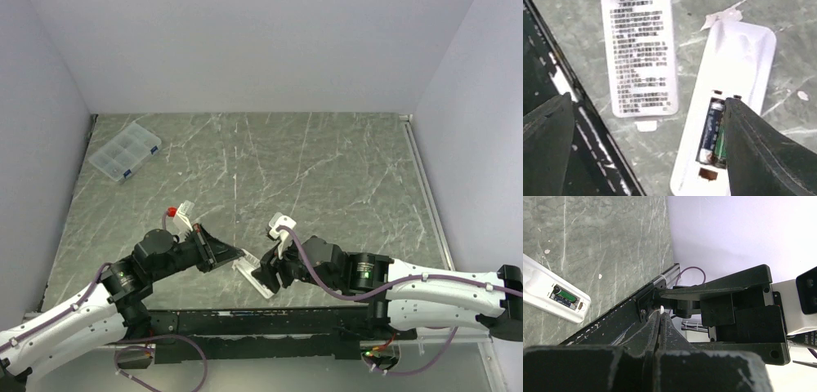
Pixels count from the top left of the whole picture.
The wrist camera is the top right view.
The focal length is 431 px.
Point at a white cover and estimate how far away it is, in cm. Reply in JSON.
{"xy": [642, 54], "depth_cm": 14.5}
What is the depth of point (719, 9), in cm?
33.5
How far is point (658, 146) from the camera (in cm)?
31.7
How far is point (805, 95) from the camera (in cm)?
30.8
